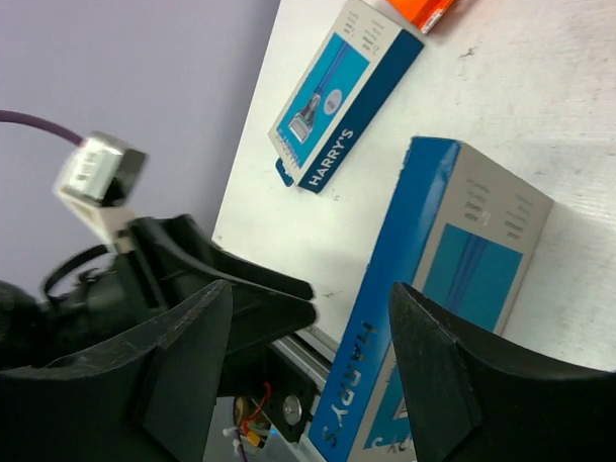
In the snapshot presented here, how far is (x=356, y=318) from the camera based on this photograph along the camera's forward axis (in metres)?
0.23

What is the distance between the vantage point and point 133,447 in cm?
7.2

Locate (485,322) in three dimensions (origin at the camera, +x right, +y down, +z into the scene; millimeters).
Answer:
(115, 60, 255)

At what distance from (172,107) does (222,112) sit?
8.4cm

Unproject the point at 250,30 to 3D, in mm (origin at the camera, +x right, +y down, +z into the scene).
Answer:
(-98, -341, 677)

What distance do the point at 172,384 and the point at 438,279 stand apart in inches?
6.49

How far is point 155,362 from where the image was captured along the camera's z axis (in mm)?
81

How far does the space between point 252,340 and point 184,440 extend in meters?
0.15

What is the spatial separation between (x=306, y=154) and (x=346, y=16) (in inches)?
6.10

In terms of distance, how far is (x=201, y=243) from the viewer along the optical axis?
305mm

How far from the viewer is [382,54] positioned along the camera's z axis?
37.4cm

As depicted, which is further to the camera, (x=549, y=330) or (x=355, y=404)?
(x=549, y=330)

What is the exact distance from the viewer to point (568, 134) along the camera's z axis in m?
0.26

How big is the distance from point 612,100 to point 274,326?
254 millimetres

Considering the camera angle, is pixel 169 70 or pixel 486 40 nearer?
pixel 486 40

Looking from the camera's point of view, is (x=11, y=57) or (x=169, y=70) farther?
(x=169, y=70)

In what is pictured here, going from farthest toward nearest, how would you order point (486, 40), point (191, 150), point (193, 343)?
point (191, 150)
point (486, 40)
point (193, 343)

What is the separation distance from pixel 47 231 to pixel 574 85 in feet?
2.13

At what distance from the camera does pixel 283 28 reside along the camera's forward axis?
616 mm

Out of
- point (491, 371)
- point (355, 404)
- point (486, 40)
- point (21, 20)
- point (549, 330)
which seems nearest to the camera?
point (491, 371)

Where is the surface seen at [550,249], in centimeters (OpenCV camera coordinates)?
(15.9, 1.2, 25.7)

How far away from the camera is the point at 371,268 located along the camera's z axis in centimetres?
22.4

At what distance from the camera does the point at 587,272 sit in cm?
23.9
